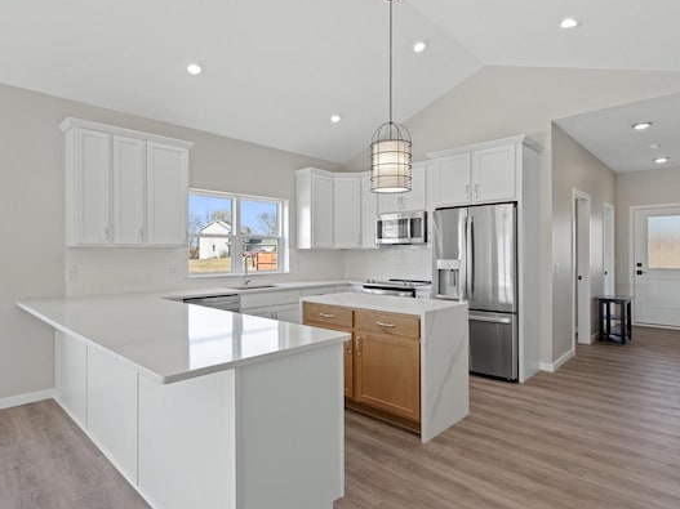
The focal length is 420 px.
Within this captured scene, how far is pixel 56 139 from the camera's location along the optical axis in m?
3.63

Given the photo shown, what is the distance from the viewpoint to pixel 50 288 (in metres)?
3.63

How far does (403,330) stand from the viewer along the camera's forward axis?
288cm

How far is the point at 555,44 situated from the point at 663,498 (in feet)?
11.1

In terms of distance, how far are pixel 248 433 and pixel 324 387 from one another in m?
0.42

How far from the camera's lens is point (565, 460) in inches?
101

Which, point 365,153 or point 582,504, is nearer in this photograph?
point 582,504

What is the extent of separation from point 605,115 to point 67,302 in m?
5.25

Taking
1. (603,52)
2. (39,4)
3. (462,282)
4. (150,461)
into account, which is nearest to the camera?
(150,461)

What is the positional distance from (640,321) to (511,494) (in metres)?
6.40

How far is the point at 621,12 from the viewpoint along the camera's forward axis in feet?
9.22

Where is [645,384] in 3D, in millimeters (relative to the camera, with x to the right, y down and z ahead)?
(2900, 1235, 4043)

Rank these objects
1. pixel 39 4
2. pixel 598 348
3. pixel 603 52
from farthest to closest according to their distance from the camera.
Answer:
pixel 598 348, pixel 603 52, pixel 39 4

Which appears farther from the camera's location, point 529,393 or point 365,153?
point 365,153

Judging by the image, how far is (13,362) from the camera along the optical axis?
345 centimetres

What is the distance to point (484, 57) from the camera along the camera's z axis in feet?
14.9

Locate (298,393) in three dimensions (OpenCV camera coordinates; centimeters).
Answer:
(-18, 60, 179)

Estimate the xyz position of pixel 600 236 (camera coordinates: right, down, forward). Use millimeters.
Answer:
(3964, -279, 6438)

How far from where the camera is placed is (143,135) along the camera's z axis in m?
3.79

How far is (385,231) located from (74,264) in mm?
3523

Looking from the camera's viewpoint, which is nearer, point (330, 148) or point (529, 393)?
point (529, 393)

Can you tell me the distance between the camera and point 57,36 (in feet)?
10.0

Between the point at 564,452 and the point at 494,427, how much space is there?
482 millimetres
